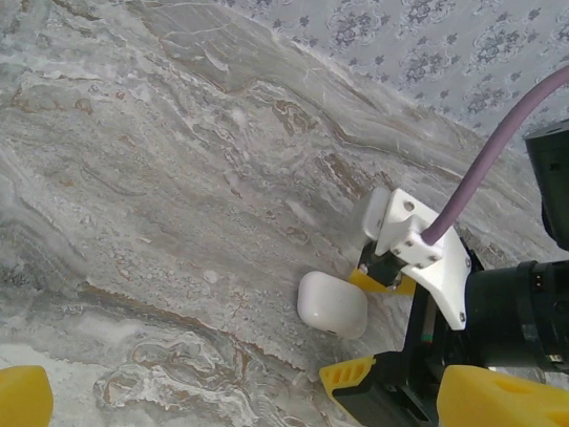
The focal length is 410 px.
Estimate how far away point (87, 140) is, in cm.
31.1
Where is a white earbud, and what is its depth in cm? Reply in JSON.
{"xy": [332, 304], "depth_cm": 31.2}
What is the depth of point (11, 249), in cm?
25.1
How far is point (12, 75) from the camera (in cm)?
30.9
